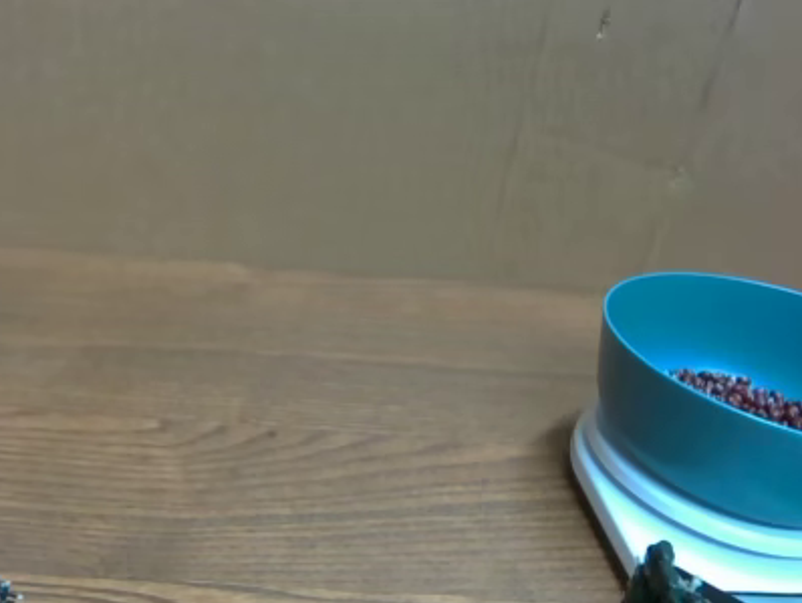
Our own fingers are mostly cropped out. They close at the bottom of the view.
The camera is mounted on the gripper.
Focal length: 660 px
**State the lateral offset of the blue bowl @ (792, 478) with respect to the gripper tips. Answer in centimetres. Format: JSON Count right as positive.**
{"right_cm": 19.6}

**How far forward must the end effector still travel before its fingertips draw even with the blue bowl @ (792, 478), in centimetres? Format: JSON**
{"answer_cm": 15.0}

